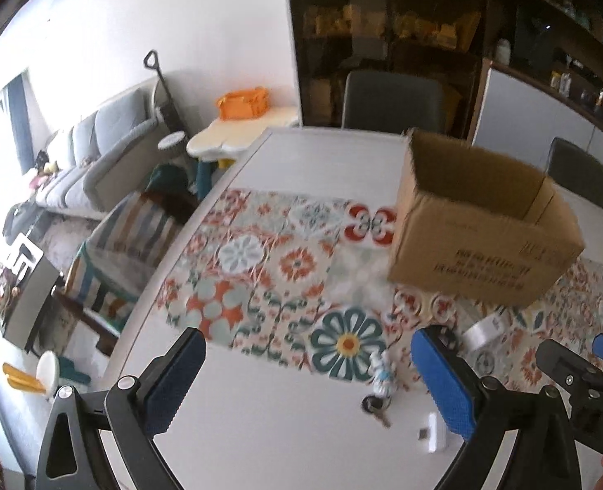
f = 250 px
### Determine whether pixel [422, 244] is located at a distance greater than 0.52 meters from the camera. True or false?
False.

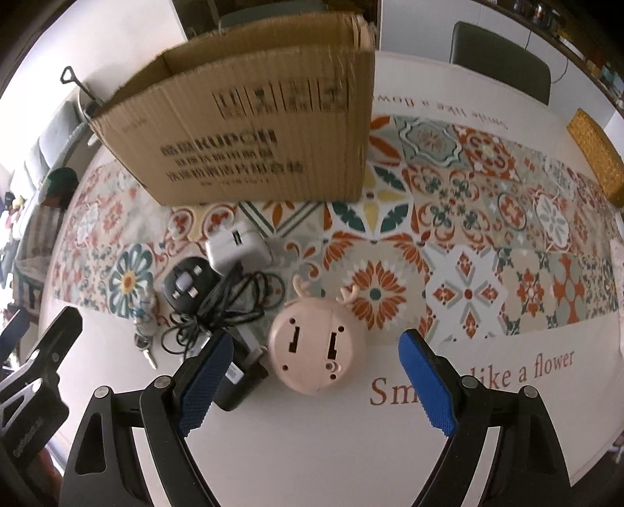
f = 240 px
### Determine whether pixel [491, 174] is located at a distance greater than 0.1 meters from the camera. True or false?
True.

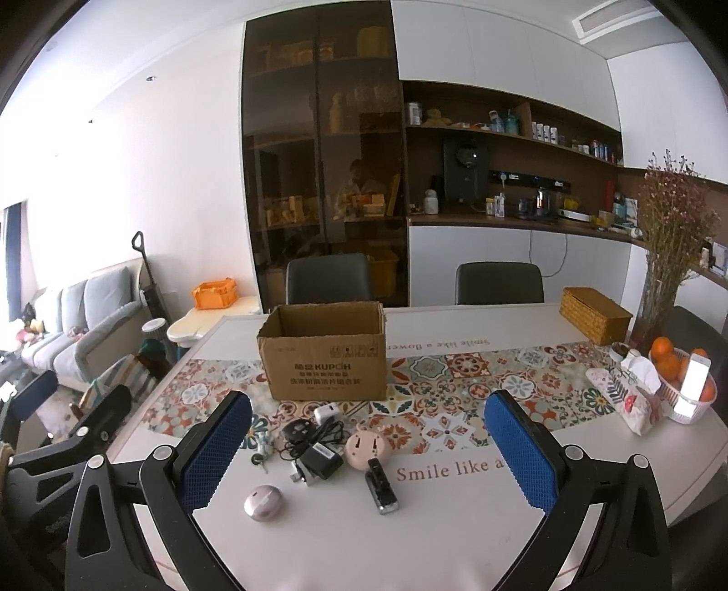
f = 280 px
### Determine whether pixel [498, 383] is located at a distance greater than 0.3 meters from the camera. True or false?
True.

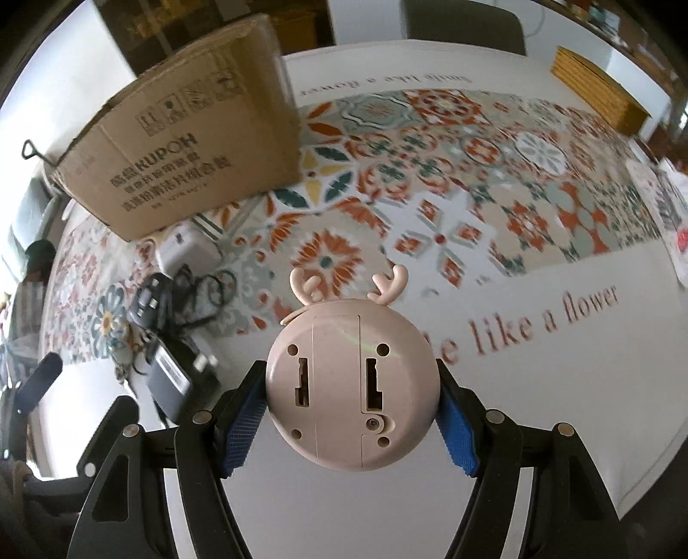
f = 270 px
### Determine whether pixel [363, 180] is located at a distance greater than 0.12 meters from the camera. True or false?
True.

